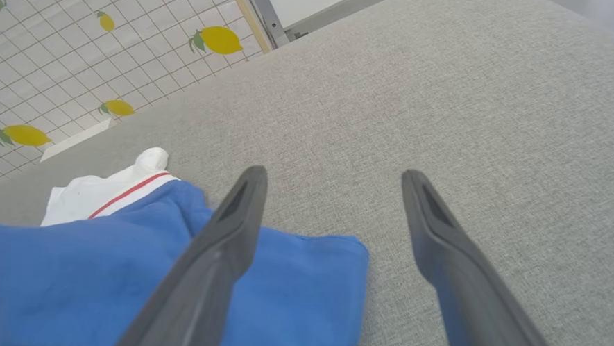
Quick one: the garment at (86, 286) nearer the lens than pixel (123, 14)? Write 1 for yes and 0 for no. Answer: 1
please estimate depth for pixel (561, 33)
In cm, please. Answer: 27.3
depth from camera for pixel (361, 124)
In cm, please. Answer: 27.5
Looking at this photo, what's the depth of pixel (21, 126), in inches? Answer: 36.2
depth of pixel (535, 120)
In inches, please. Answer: 9.0
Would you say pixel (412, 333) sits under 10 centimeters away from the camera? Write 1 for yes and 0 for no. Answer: 0
